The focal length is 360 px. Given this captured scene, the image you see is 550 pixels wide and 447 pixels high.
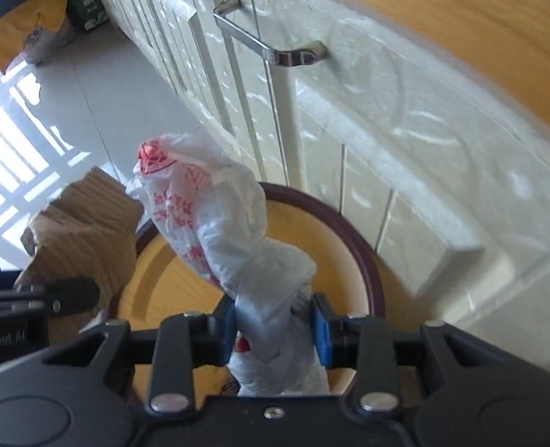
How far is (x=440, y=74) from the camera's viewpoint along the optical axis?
121 mm

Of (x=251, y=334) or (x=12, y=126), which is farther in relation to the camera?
(x=12, y=126)

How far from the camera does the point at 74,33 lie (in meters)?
1.084

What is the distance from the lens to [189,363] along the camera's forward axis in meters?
0.070

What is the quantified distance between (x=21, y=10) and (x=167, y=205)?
133.5 cm

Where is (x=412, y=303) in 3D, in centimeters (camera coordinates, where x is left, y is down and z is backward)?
(-11.8, 6.9, -28.4)

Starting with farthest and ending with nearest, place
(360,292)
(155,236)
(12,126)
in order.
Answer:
1. (12,126)
2. (155,236)
3. (360,292)

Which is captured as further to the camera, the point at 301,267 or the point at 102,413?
the point at 301,267

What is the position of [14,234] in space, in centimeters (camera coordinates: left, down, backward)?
(63.1, 3.4, -69.7)

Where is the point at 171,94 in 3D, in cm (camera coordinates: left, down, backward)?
(25.8, -32.0, -81.9)

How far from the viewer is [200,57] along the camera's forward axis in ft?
1.299

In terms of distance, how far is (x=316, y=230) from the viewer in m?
0.333

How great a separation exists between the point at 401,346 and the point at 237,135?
0.415 m

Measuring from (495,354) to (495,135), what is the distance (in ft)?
0.282

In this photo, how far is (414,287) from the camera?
0.263 metres

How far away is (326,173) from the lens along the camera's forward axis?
0.944ft

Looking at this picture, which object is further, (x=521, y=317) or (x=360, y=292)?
(x=360, y=292)

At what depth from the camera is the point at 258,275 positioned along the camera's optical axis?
11.9 centimetres

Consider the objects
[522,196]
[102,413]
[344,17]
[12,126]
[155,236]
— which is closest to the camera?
[102,413]

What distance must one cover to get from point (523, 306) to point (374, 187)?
124 millimetres

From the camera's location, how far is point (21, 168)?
2.635 feet

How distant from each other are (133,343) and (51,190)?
0.829 metres
